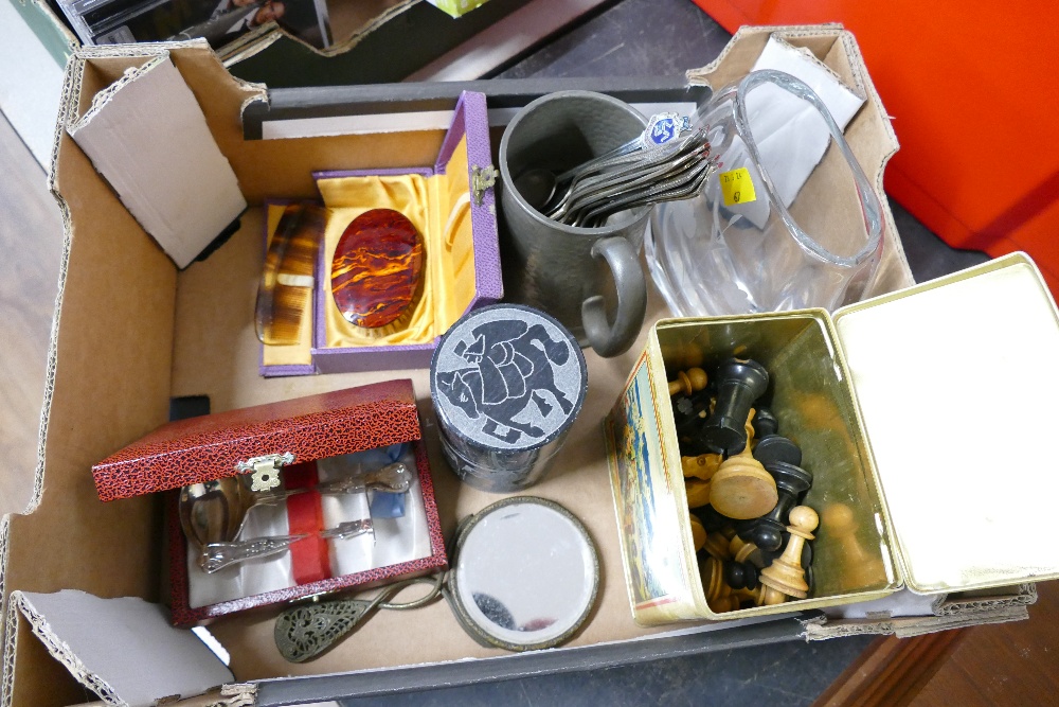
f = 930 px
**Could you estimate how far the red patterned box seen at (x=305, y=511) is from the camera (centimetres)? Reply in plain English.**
About 51.7 centimeters.

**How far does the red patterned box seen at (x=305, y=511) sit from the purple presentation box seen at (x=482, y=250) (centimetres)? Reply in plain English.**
Somewhere around 17.8 centimeters.

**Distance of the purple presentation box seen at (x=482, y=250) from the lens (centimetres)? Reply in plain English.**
It's about 47.8 centimeters away.

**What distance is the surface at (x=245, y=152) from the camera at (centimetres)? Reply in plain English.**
Maybe 54.4 centimeters.

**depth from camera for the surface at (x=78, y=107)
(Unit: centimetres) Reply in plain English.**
45.4 centimeters or so.

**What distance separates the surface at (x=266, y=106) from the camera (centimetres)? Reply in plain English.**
Around 51.4 centimeters.

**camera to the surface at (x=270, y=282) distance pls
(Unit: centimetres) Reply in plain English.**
Depth: 56.4 centimeters.

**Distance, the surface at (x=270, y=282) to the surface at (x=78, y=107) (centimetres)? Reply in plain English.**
Just about 14.9 centimeters.

